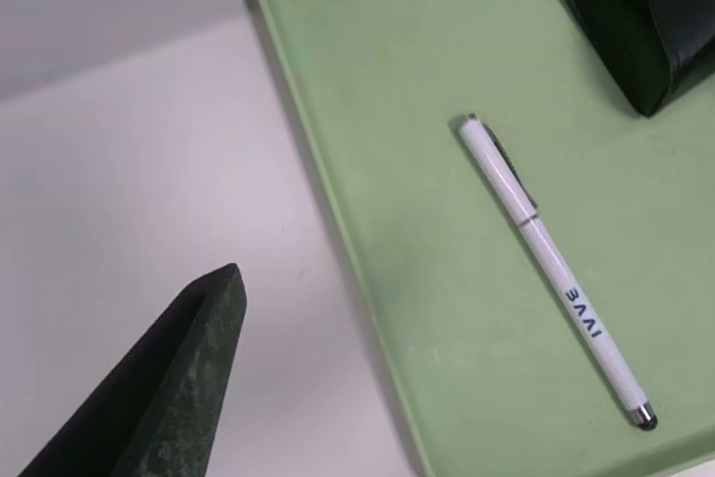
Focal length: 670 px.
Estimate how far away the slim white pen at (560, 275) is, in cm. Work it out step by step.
True size ≈ 13.8 cm
Edge pixels: (465, 118), (653, 429)
Size in pixels = √((653 - 465)² + (429 - 118)²) = 363 px
Depth = focal length × true size / size in pixels = 670 × 13.8 / 363 = 25.5 cm
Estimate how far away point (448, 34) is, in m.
0.266
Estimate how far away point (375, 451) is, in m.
0.262
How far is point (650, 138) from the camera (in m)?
0.264
